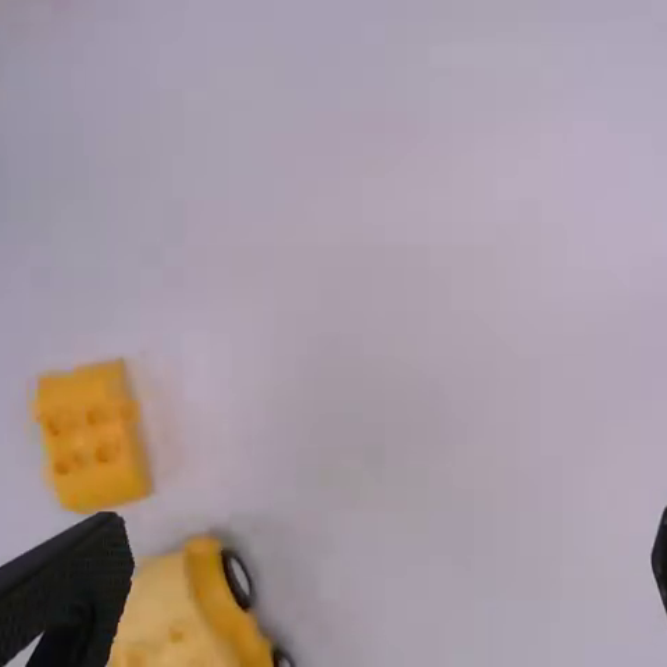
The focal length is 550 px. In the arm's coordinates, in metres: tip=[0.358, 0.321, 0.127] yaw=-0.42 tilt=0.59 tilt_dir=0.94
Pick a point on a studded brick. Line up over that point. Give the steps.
Studded brick: at (95, 437)
Where the gripper would land: (344, 457)
Error right in the picture ≈ -0.102 m
Error up in the picture ≈ 0.012 m
Picture right, in the arm's axes = (cos(yaw), sin(yaw)) = (cos(-0.42), sin(-0.42)) = (0.913, -0.408)
Picture up, in the arm's axes = (-sin(yaw), cos(yaw)) = (0.408, 0.913)
Move = error right × picture right + error up × picture up = -0.102 × (0.913, -0.408) + 0.012 × (0.408, 0.913) = (-0.088, 0.053) m
Target = tip + move = (0.358, 0.321) + (-0.088, 0.053) = (0.270, 0.374) m
Length of the move = √((-0.088)² + 0.053²) = 0.103 m
Lined up to begin with (within 0.02 m)? 0.103 ≥ 0.02, so no
